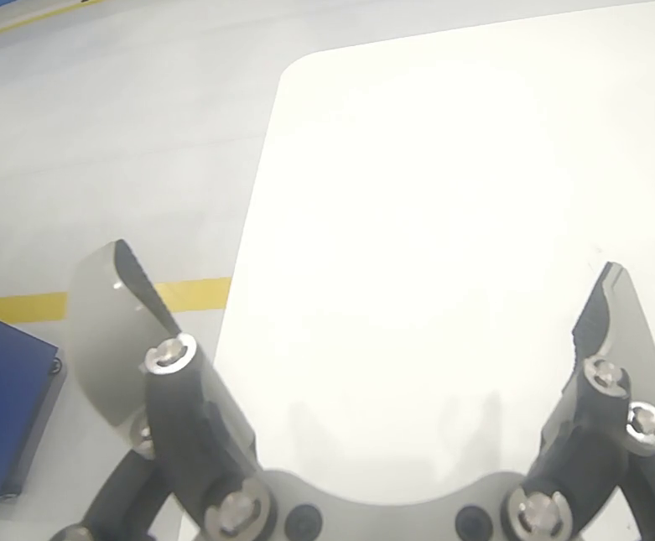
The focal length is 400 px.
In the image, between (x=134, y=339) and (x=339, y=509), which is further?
(x=134, y=339)

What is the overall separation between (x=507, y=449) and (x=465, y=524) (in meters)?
0.207

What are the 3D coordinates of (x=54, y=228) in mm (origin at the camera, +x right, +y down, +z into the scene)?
(-1019, -159, 1638)

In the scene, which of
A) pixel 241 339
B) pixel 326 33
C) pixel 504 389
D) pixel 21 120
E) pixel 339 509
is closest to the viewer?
pixel 339 509

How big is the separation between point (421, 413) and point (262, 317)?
0.494 feet

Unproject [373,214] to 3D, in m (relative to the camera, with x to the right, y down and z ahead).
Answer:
(0.042, -0.051, 0.365)

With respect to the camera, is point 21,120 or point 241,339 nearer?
point 241,339

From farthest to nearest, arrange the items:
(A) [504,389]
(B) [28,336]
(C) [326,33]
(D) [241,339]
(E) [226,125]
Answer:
(C) [326,33], (E) [226,125], (B) [28,336], (D) [241,339], (A) [504,389]

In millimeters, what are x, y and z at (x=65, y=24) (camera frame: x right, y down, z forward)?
(-1844, -1721, 2916)

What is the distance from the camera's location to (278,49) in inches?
75.19

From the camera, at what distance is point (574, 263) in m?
0.280

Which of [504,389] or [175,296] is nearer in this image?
[504,389]

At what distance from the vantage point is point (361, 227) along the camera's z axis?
36.2 centimetres

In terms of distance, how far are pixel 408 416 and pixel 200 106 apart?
1.848m

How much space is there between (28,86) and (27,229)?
52.22 inches

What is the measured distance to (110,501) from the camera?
0.085 metres

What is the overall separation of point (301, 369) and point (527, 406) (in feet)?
0.525

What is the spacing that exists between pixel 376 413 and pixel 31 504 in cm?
123.5

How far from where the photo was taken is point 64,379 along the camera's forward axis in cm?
127.1

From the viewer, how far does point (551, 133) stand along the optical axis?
352 millimetres

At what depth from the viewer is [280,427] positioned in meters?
0.290

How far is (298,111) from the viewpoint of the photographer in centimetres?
48.1

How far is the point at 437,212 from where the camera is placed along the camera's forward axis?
0.344 m
